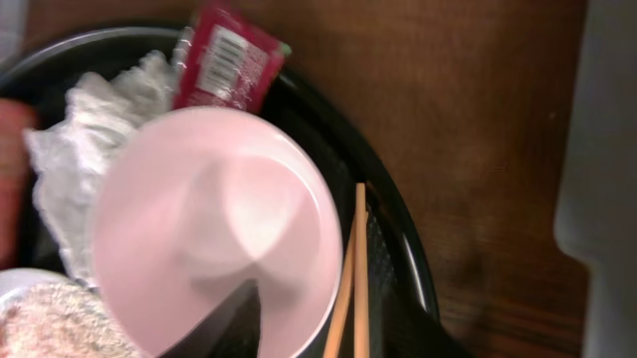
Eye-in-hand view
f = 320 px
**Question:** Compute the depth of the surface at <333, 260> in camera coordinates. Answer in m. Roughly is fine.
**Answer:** 0.13

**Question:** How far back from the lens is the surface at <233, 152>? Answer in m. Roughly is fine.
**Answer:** 0.17

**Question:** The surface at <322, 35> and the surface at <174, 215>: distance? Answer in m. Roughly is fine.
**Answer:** 0.13

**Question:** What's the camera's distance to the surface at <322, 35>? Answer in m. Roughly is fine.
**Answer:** 0.19

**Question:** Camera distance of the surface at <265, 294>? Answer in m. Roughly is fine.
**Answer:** 0.17

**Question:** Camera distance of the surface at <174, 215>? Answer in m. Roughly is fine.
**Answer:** 0.18

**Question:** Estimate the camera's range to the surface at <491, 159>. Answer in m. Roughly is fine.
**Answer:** 0.17

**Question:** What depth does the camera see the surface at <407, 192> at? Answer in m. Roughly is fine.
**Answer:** 0.17

